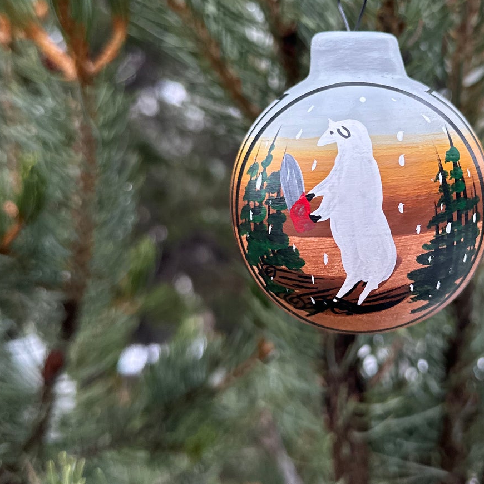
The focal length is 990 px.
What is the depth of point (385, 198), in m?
0.26
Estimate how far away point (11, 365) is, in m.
0.43
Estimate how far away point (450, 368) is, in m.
0.38
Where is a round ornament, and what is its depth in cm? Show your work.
Location: (361, 192)
Edge pixels: (351, 31), (370, 331)
Apparent size = √((370 - 351)² + (331 - 31)²) = 301 px
Actual size ≈ 8.1 cm
Depth = focal length × actual size / apparent size = 990 × 8.1 / 301 = 26.6 cm
